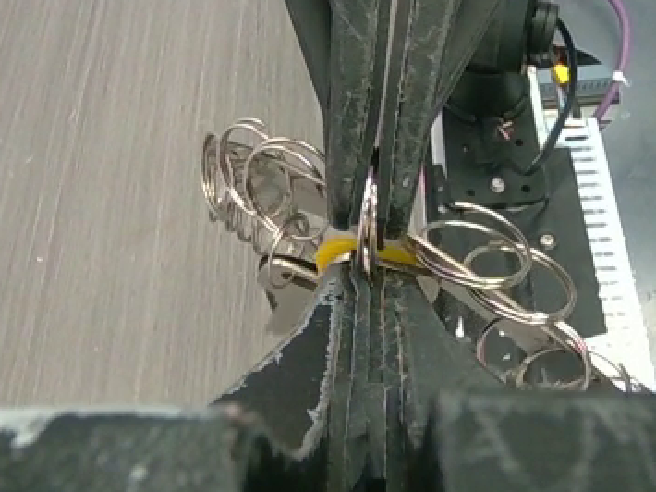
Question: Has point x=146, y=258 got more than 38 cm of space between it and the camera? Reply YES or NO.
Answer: YES

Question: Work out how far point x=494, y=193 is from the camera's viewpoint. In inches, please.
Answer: 20.2 in

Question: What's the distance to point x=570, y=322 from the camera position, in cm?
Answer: 46.9 cm

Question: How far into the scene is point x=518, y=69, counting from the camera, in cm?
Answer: 44.4 cm

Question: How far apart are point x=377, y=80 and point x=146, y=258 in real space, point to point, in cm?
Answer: 44.8 cm

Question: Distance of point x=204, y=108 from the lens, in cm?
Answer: 59.9 cm

